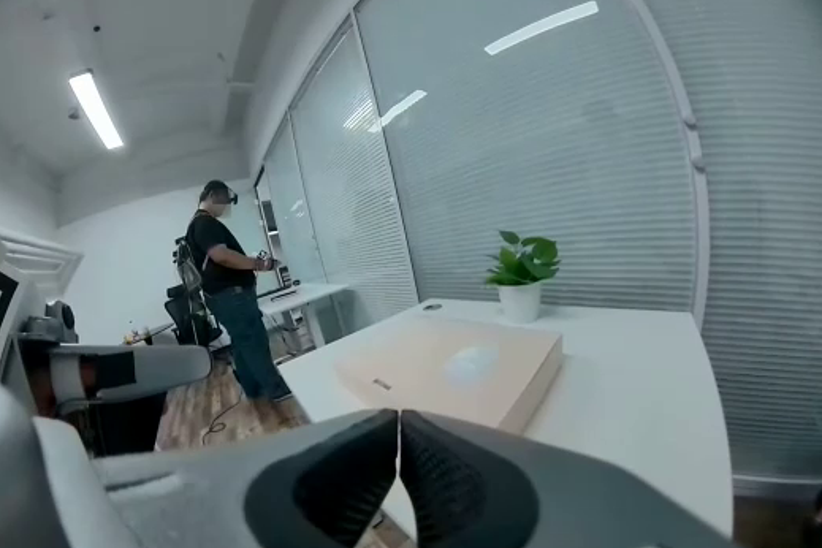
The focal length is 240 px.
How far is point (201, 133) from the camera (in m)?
2.668
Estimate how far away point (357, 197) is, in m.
1.347
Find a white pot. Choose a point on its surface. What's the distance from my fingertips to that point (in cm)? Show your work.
Where the fingertips would meet: pixel (385, 403), depth ≈ 10.7 cm
White pot: pixel (520, 304), depth ≈ 50.2 cm
Ahead = object depth - fingertip depth = 50.2 - 10.7 = 39.5 cm
Right of the fingertips ≈ 27.8 cm
Down from the fingertips ≈ -2.3 cm
Straight-line distance = √(ahead² + right² + down²) = √(39.5² + 27.8² + (-2.3)²) = 48.4 cm
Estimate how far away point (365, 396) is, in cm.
34.9
